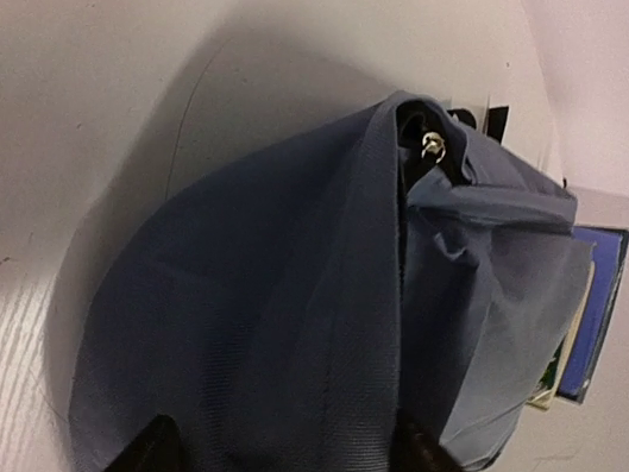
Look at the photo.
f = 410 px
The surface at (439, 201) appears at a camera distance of 21 centimeters.
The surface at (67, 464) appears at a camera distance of 14 centimeters.
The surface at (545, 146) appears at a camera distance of 62 centimeters.
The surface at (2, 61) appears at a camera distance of 10 centimeters.
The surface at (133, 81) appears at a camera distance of 14 centimeters.
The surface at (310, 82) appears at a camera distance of 20 centimeters.
